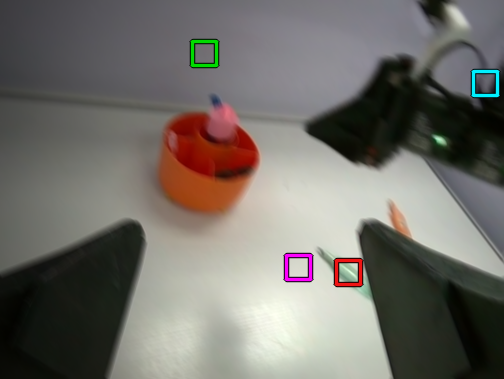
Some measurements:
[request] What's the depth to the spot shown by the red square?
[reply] Roughly 60.0 centimeters.
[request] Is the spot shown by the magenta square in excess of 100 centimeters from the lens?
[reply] nope
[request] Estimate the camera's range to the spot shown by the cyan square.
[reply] It's roughly 85.0 centimeters from the lens.
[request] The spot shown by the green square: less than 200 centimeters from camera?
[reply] yep
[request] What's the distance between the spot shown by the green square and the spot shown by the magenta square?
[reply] roughly 41.9 centimeters
